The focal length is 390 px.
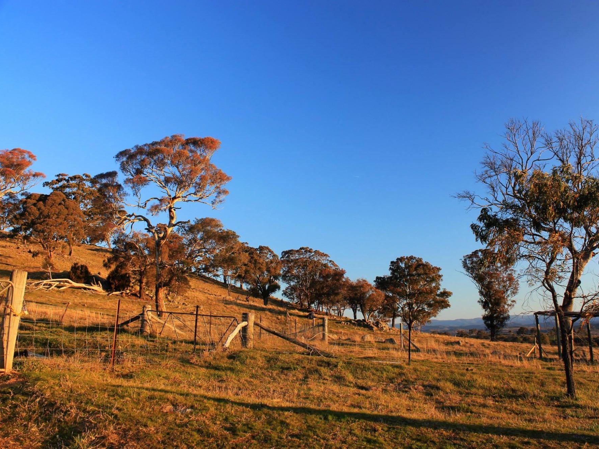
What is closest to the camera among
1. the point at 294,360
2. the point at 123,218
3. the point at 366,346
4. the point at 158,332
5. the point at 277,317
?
the point at 294,360

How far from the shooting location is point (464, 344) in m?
27.0

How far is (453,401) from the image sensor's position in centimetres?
999

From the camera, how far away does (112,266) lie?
40.1 meters

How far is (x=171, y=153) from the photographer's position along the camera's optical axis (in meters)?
31.0

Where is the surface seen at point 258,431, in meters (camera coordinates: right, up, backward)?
(-0.65, -3.27, -6.23)

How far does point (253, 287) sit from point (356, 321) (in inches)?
651

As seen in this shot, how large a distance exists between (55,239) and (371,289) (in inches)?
1469

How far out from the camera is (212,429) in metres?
6.17

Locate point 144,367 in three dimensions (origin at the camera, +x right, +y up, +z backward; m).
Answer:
(-4.10, -3.78, -10.55)

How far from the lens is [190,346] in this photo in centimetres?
1451

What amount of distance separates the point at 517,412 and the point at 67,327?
622 inches

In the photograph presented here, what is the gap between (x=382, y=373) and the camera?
41.7 ft

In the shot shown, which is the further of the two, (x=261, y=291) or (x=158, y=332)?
(x=261, y=291)

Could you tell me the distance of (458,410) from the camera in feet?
29.9

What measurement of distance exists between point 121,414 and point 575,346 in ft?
96.2

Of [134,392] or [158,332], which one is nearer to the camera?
[134,392]

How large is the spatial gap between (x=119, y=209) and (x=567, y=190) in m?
29.4

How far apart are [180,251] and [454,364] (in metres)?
23.5

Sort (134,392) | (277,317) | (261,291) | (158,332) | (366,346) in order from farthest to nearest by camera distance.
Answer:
(261,291), (277,317), (366,346), (158,332), (134,392)

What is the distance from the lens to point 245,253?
122 feet

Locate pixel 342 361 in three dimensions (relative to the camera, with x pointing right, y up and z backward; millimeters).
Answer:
(1507, -4820, -13743)
